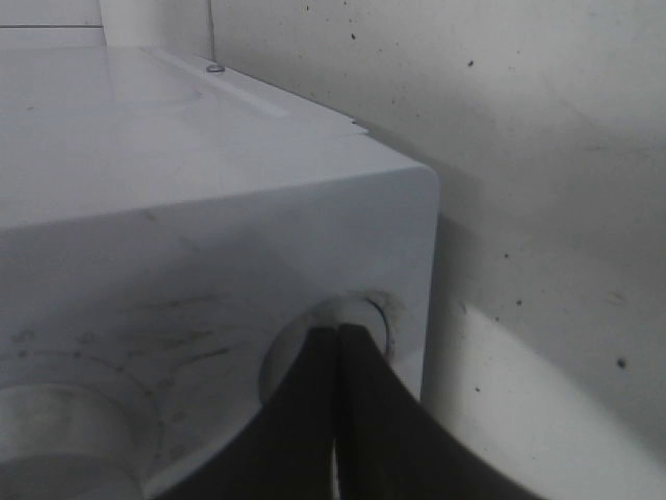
Q: Please tell me whether point (474, 293) or point (295, 231) is farther from the camera.
A: Point (474, 293)
Q: Please tell me whether point (317, 99) or point (505, 105) is farther from the camera.
A: Point (317, 99)
Q: Please tell me whether point (454, 65) or point (180, 168) is farther from the camera.
A: Point (454, 65)
Q: Does the gap between the lens and the round button at (364, 318) exceed 0.2 meters?
A: No
